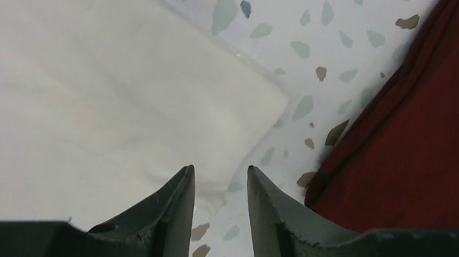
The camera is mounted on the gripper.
The gap between the jaw tips and the white cloth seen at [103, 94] is about 10.3 cm.
